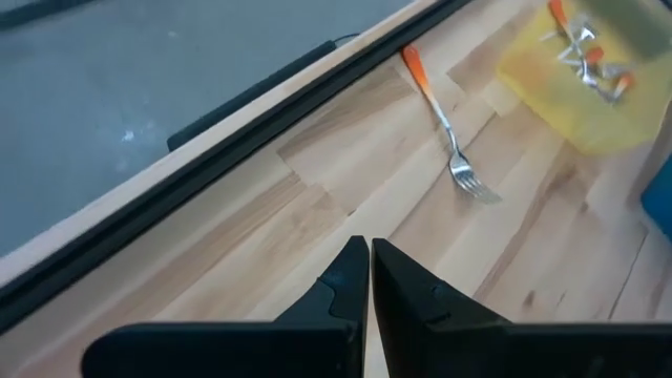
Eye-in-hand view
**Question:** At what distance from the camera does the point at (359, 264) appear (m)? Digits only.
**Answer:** 0.084

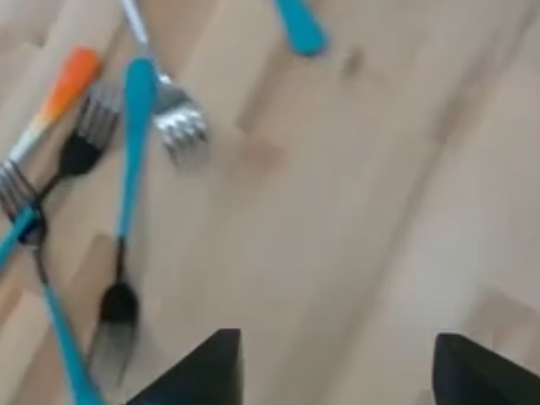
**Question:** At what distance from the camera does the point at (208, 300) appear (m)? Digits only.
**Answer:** 0.373

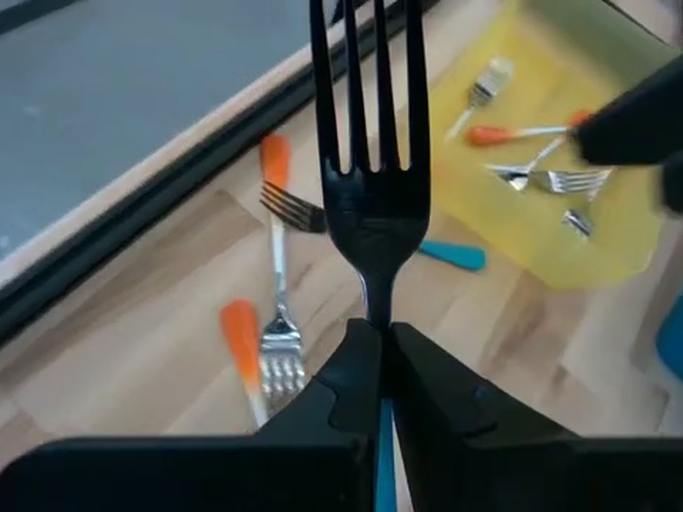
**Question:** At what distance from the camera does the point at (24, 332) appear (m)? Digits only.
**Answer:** 0.256

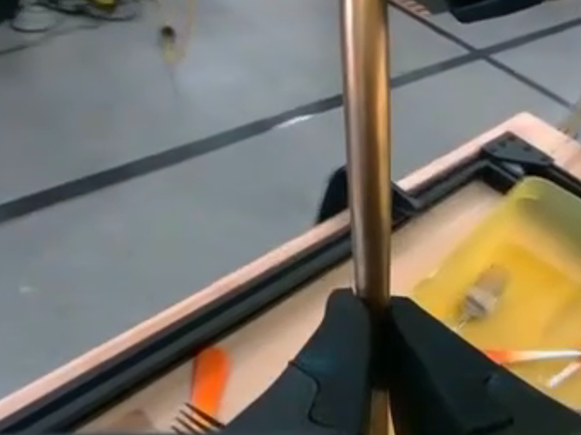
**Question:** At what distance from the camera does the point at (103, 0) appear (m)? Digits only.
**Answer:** 2.653

